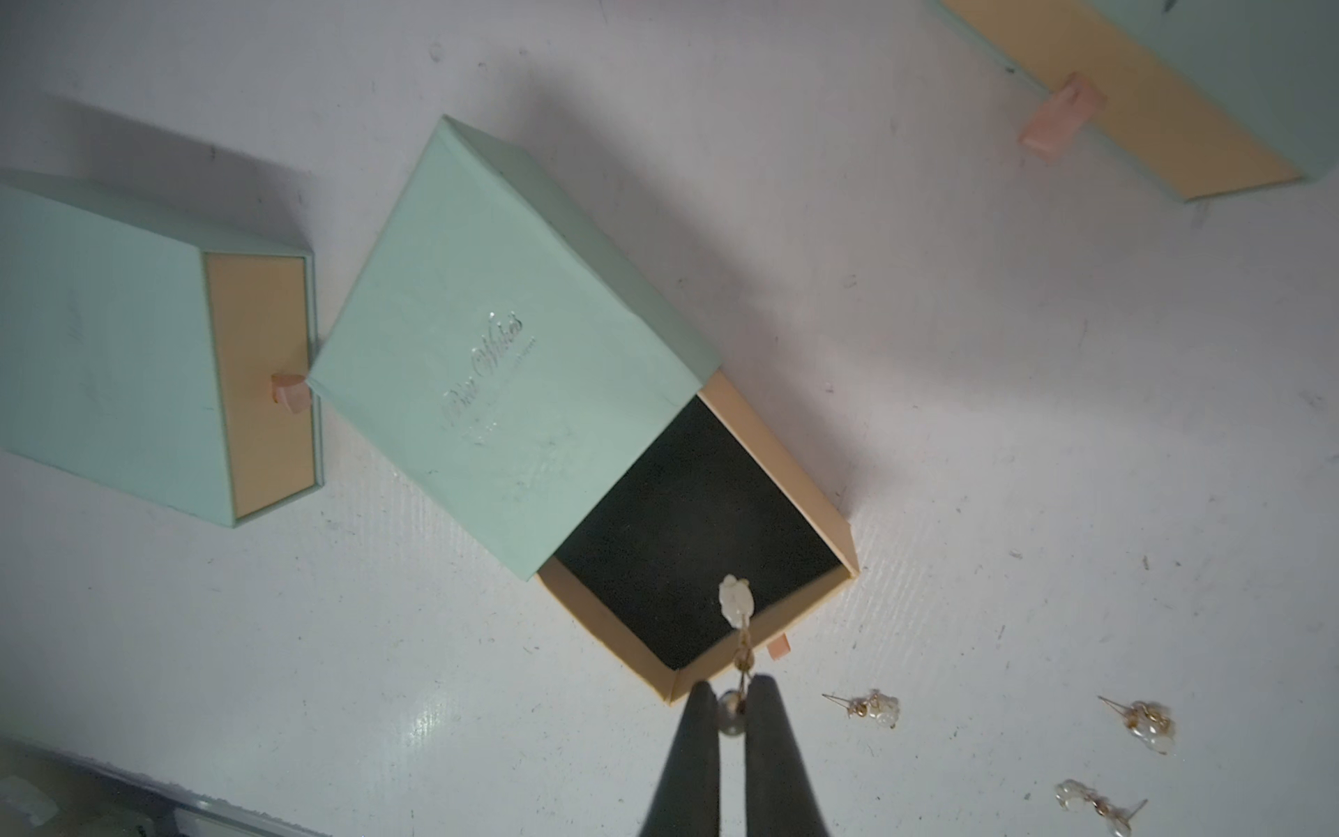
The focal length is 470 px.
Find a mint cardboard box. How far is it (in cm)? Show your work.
Position in the image: (509, 361)
Edges: (383, 232), (768, 639)
Apparent size = √((768 - 383)² + (639 - 232)²) = 560 px
Physical size ≈ 17.1 cm
Depth = focal length × physical size / apparent size = 470 × 17.1 / 560 = 14.4 cm
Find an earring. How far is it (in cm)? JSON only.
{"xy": [1151, 725], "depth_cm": 17.9}
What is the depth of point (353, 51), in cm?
14.8
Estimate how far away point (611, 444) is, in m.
0.136
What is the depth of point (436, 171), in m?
0.122
